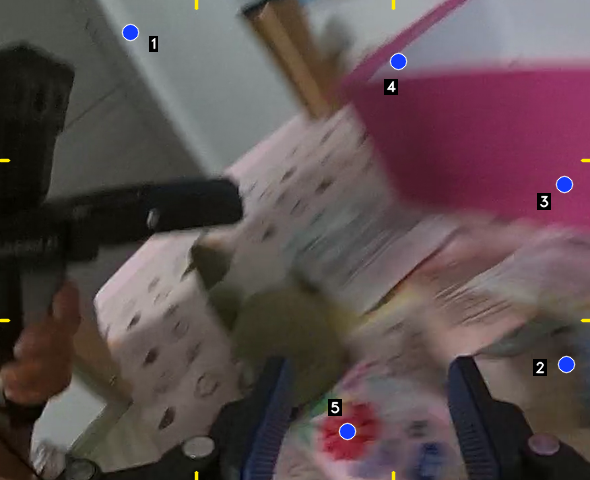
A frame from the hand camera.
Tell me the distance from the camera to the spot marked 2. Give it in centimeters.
13.0cm
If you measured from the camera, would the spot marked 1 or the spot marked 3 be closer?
the spot marked 3
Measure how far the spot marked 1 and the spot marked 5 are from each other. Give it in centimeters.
154.6cm
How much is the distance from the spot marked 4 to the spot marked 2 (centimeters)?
25.3cm
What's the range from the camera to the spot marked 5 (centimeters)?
15.8cm
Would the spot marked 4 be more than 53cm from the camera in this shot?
no
